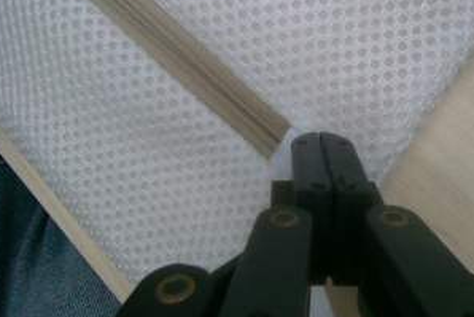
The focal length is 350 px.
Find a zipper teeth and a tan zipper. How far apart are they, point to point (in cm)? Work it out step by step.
Zipper teeth: at (194, 67), depth ≈ 11.7 cm
Tan zipper: at (178, 51), depth ≈ 11.9 cm
Difference across the image ≈ 0.8 cm
Depth difference = 11.9 − 11.7 = 0.2 cm
Straight-line distance = √(difference across the image² + depth difference²) = √(0.8² + 0.2²) = 0.8 cm
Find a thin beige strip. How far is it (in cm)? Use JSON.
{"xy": [50, 199], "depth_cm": 12.6}
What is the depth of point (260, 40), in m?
0.113
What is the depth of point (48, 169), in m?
0.125
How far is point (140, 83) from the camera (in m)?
0.116
